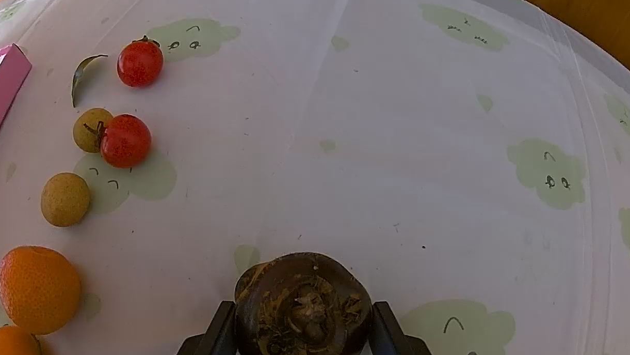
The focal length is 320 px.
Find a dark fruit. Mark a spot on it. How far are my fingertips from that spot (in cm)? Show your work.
Where the fingertips would meet: at (306, 311), depth ≈ 12.9 cm
Dark fruit: at (303, 312), depth ≈ 10.1 cm
Forward = object depth - fingertip depth = 10.1 - 12.9 = -2.8 cm
Right of the fingertips ≈ -0.1 cm
Down from the fingertips ≈ -0.8 cm
Distance = sqrt(forward^2 + right^2 + down^2) = sqrt((-2.8)^2 + (-0.1)^2 + (-0.8)^2) = 2.9 cm
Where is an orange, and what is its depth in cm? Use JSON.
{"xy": [39, 284], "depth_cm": 9.2}
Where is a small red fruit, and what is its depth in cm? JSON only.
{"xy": [142, 58], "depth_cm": 14.3}
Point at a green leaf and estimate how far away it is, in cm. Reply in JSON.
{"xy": [84, 62], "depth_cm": 15.5}
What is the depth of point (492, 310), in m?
0.122
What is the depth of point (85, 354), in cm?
11.2
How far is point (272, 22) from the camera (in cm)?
17.1
